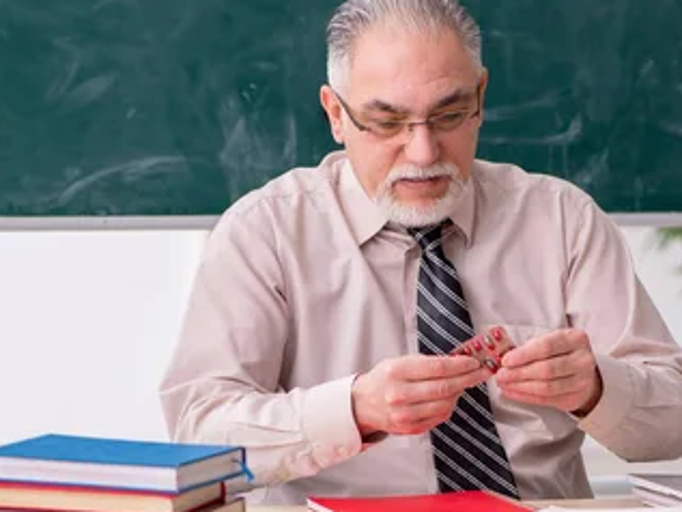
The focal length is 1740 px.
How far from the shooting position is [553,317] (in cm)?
261

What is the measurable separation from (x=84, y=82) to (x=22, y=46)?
164mm

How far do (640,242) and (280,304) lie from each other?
255 centimetres

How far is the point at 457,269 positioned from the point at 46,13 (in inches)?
70.6

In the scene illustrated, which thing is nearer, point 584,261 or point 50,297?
point 584,261

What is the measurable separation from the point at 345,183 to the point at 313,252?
5.0 inches

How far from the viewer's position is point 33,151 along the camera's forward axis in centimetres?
406

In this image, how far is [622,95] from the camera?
426 centimetres

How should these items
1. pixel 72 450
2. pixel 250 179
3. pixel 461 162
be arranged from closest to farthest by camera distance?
pixel 72 450, pixel 461 162, pixel 250 179

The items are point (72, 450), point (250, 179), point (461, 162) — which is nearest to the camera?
point (72, 450)

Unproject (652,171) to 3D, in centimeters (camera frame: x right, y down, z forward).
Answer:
(77, -21, 427)

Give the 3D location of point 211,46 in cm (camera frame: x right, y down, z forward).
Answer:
(-30, -49, 412)

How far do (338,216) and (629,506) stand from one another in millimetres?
671

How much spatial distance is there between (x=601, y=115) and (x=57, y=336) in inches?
63.3

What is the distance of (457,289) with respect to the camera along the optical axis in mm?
2543

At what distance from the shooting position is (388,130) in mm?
2499

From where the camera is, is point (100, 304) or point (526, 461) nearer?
point (526, 461)

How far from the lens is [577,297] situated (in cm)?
261

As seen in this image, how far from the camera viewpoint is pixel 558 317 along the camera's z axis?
103 inches

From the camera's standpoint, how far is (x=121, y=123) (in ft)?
13.4

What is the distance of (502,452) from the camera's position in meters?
2.47

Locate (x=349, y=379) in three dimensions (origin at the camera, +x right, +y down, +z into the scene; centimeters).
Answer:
(1, 16, 220)

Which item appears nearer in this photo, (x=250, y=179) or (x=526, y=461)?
(x=526, y=461)
